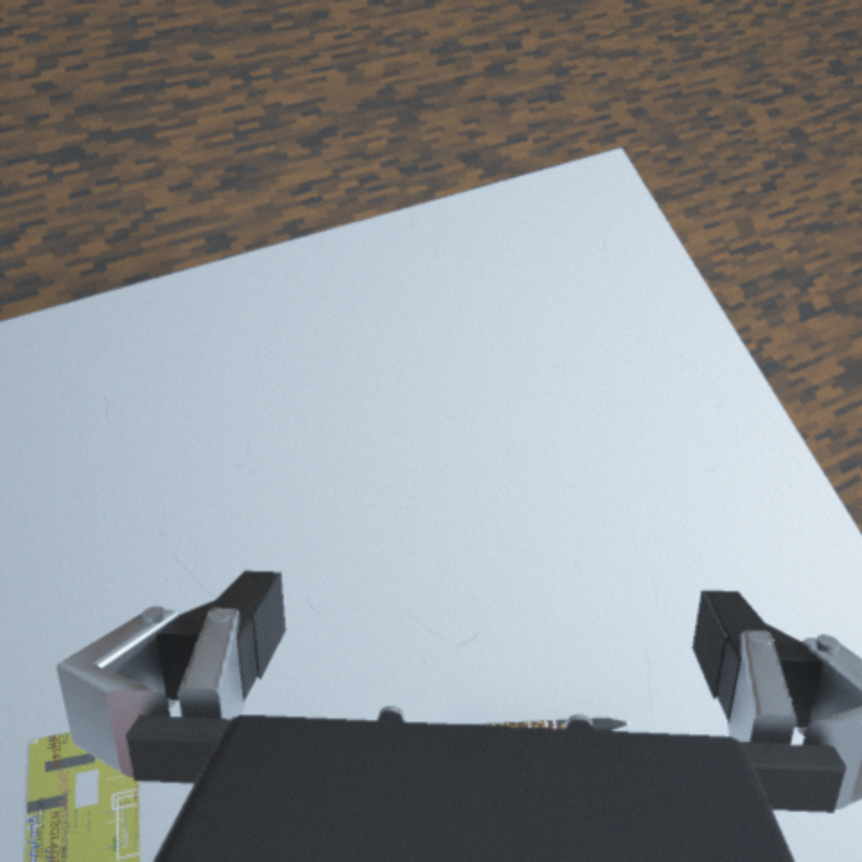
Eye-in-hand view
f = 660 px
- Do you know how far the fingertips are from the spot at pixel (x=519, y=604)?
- 26.0 cm
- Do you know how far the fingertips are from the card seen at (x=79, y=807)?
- 31.8 cm
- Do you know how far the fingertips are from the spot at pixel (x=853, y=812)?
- 38.3 cm
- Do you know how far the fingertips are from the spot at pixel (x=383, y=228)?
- 39.5 cm
